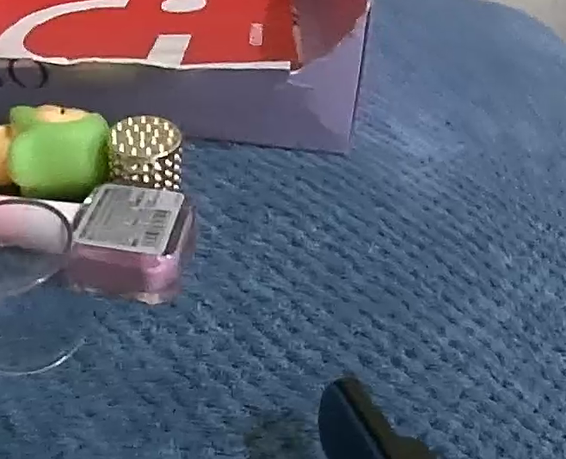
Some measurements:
Q: Report the depth value at pixel (x=301, y=48).
A: around 12.1 in
Q: Report the depth value at pixel (x=201, y=457).
A: around 4.8 in
Q: Report the depth value at pixel (x=2, y=161).
A: around 6.6 in
Q: Report the depth value at pixel (x=94, y=420).
A: around 4.9 in
Q: Report the depth value at pixel (x=37, y=328).
A: around 5.6 in
Q: Report the depth value at pixel (x=81, y=322).
A: around 5.8 in
Q: What's the depth of pixel (x=169, y=155) in this frame?
A: around 6.7 in
